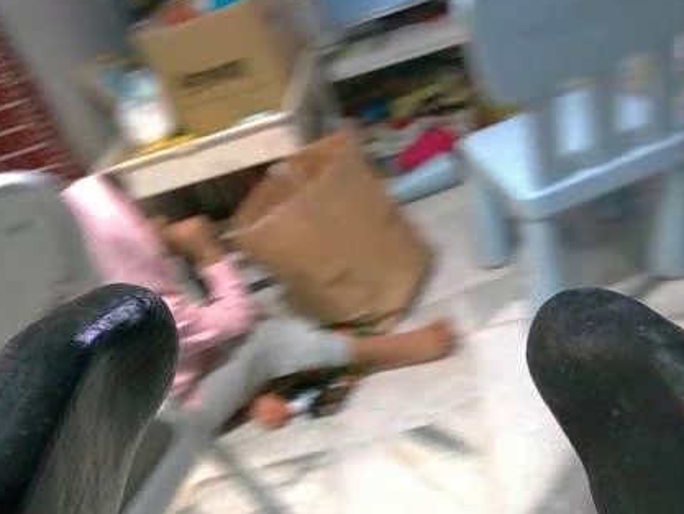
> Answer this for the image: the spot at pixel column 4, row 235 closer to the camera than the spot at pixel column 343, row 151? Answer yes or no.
yes
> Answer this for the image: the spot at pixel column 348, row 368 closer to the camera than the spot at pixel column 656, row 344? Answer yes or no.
no
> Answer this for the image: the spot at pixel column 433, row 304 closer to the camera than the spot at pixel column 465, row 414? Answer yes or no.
no
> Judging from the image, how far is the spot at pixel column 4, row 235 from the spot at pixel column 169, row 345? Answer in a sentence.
The direct distance between the spot at pixel column 4, row 235 and the spot at pixel column 169, row 345 works out to 47.4 cm.
